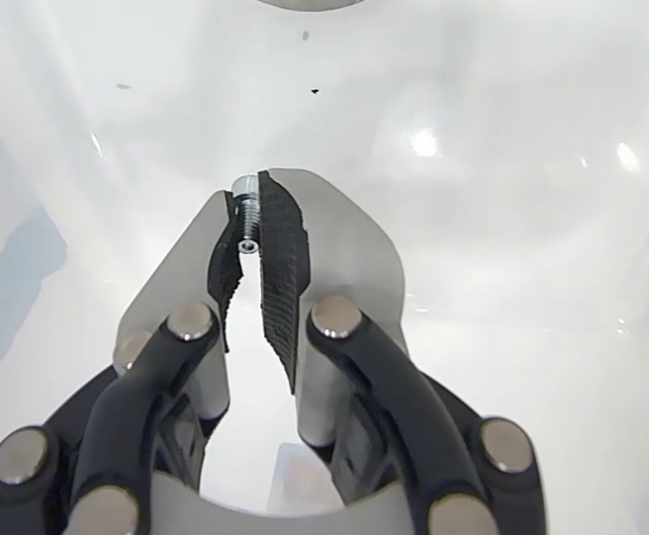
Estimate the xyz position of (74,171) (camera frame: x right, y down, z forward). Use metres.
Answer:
(-0.084, -0.031, 0.148)

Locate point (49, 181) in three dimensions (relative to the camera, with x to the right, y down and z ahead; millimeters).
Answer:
(-95, -28, 152)

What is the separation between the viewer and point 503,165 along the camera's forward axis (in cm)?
12.7

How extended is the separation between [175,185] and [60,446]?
0.09 metres

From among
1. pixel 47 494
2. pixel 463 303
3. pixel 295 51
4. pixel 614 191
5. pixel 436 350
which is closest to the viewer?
pixel 47 494

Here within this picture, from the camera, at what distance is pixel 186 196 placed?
15.0 centimetres

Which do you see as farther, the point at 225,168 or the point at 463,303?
the point at 463,303

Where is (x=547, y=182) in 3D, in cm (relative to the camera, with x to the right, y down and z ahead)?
(5.9, -2.3, 13.0)

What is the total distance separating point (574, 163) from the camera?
0.12m

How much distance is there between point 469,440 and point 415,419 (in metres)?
0.01

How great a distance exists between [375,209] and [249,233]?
41 millimetres

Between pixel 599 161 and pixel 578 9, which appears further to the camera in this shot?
pixel 599 161

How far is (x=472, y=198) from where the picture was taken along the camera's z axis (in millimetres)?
137

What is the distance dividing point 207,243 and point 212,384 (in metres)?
0.03

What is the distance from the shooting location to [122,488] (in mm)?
62

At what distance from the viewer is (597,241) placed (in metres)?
0.14

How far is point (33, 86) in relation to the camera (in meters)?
0.12

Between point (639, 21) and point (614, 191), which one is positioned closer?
point (639, 21)

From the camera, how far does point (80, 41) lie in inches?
4.42

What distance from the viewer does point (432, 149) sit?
0.413 ft

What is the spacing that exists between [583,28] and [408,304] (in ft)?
0.35

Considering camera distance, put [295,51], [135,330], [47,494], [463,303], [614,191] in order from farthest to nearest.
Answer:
[463,303] > [614,191] > [295,51] > [135,330] > [47,494]

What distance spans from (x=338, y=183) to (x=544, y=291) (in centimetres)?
8.1
